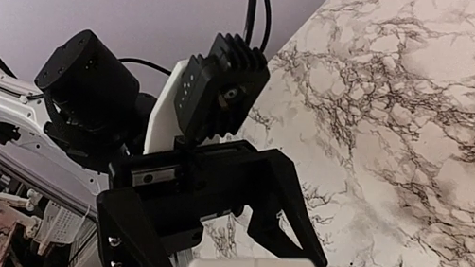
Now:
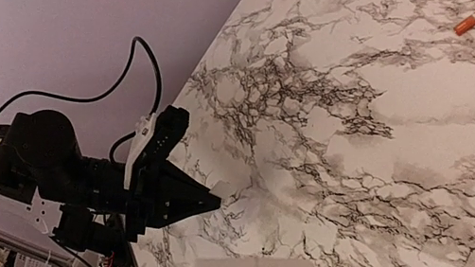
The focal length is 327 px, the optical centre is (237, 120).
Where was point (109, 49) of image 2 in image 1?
[194, 9]
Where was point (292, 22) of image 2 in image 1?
[405, 22]
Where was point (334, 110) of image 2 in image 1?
[451, 131]
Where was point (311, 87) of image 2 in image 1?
[426, 100]
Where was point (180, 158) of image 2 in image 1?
[259, 140]
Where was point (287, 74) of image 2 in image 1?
[397, 78]
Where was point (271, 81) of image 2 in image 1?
[378, 82]
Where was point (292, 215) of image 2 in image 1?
[391, 235]
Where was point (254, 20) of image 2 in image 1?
[357, 9]
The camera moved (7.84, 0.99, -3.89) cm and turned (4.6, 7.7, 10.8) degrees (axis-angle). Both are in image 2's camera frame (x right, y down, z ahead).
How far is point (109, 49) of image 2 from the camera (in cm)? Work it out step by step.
Match in image 1: (194, 9)
Lens distortion: too large to triangulate
Depth ≈ 71.6 cm
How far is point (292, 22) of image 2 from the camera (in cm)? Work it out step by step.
Match in image 1: (405, 22)
Lens distortion: too large to triangulate
Depth ≈ 53.6 cm
